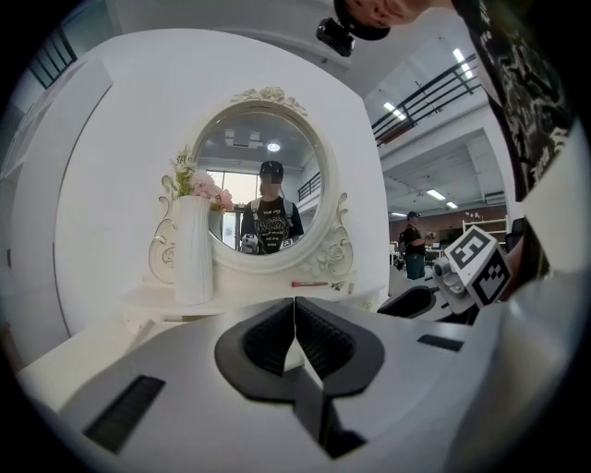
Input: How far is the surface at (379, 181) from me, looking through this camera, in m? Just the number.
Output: 0.639
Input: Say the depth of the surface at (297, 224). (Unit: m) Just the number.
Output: 0.468
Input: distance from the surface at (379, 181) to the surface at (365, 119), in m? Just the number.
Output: 0.437
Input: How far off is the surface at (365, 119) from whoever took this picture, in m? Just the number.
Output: 0.666
